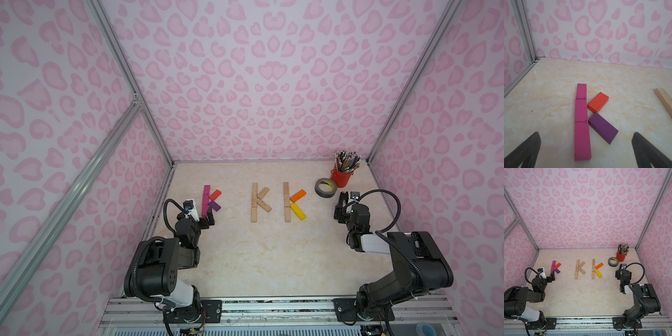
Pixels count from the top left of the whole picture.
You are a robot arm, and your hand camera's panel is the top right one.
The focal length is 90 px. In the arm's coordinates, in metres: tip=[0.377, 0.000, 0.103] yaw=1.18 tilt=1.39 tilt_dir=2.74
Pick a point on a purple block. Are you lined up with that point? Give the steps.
Purple block: pixel (602, 129)
Going straight down, the gripper lands at: (581, 167)
Gap right in the image ≈ 0.040 m
Gap up in the image ≈ 0.054 m
Image right, in the arm's axes = (cos(yaw), sin(yaw)) = (cos(1.18), sin(1.18)) = (0.381, 0.925)
Image up, in the arm's axes = (-sin(yaw), cos(yaw)) = (-0.925, 0.381)
Move = gap right * image right + gap up * image up = 0.040 * (0.381, 0.925) + 0.054 * (-0.925, 0.381) = (-0.035, 0.058) m
Target = tip + move = (0.377, 0.000) + (-0.035, 0.058) = (0.342, 0.058) m
Length of the move = sqrt((-0.035)^2 + 0.058^2) = 0.068 m
Lined up (within 0.02 m)? 0.068 >= 0.02, so no
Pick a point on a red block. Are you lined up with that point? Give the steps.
Red block: pixel (597, 102)
Going straight down, the gripper lands at: (581, 167)
Gap right in the image ≈ 0.036 m
Gap up in the image ≈ 0.118 m
Image right, in the arm's axes = (cos(yaw), sin(yaw)) = (cos(1.18), sin(1.18)) = (0.381, 0.925)
Image up, in the arm's axes = (-sin(yaw), cos(yaw)) = (-0.925, 0.381)
Move = gap right * image right + gap up * image up = 0.036 * (0.381, 0.925) + 0.118 * (-0.925, 0.381) = (-0.095, 0.078) m
Target = tip + move = (0.377, 0.000) + (-0.095, 0.078) = (0.282, 0.078) m
Length of the move = sqrt((-0.095)^2 + 0.078^2) = 0.123 m
Lined up (within 0.02 m)? 0.123 >= 0.02, so no
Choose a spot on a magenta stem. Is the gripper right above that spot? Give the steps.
Magenta stem: pixel (581, 123)
Going straight down, the gripper lands at: (581, 167)
Gap right in the image ≈ -0.003 m
Gap up in the image ≈ 0.063 m
Image right, in the arm's axes = (cos(yaw), sin(yaw)) = (cos(1.18), sin(1.18)) = (0.381, 0.925)
Image up, in the arm's axes = (-sin(yaw), cos(yaw)) = (-0.925, 0.381)
Move = gap right * image right + gap up * image up = -0.003 * (0.381, 0.925) + 0.063 * (-0.925, 0.381) = (-0.059, 0.021) m
Target = tip + move = (0.377, 0.000) + (-0.059, 0.021) = (0.318, 0.021) m
Length of the move = sqrt((-0.059)^2 + 0.021^2) = 0.063 m
Lined up (within 0.02 m)? 0.063 >= 0.02, so no
